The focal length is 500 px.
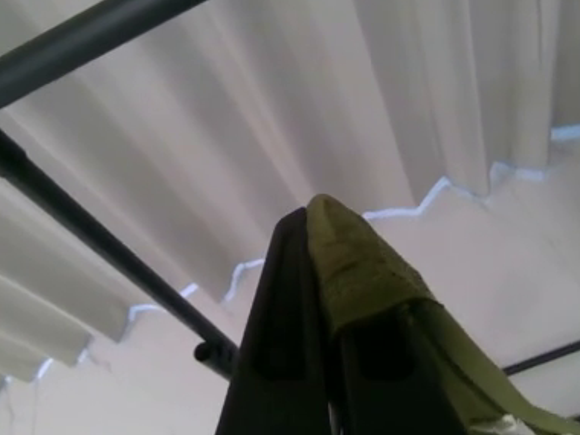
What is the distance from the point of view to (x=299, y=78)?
1.07m

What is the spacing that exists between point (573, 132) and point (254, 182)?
35.54 inches

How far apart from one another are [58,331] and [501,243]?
4.347ft

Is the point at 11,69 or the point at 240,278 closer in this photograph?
the point at 11,69

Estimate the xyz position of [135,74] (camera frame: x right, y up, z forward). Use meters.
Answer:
(-0.304, 0.282, 0.971)

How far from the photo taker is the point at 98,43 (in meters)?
0.28

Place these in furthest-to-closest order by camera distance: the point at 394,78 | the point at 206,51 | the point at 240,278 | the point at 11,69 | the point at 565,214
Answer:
the point at 240,278, the point at 565,214, the point at 394,78, the point at 206,51, the point at 11,69

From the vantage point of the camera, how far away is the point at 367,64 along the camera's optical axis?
1054mm

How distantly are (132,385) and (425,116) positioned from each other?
44.49 inches

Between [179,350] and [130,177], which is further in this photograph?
[179,350]

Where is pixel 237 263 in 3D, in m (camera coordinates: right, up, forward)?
(-0.160, -0.144, 1.528)

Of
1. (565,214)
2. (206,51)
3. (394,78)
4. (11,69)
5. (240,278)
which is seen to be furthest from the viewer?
(240,278)

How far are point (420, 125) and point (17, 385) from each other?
1.53m

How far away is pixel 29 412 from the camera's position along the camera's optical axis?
1.52m

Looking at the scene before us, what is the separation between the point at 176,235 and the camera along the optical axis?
4.321 feet

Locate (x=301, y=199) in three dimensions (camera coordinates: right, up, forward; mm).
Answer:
(33, 47, 1306)

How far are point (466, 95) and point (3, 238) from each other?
3.852 ft

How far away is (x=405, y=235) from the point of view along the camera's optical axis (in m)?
1.42

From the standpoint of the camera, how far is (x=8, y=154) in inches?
12.86

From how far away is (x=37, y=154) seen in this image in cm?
100.7

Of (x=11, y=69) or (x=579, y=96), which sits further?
(x=579, y=96)

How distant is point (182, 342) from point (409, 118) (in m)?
0.92

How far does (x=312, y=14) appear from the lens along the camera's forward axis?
96.7 centimetres
